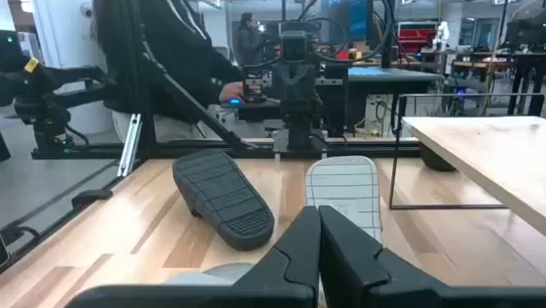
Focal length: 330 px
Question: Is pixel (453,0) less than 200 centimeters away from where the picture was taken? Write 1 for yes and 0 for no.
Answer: 0

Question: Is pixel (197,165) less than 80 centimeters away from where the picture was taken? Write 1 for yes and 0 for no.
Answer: 1

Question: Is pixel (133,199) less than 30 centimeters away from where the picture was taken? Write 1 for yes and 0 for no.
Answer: 0

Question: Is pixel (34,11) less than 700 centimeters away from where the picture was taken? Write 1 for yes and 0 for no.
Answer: 1

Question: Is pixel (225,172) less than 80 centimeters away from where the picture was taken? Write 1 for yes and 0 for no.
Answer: 1

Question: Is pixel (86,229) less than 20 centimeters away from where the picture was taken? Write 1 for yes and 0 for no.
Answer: 0

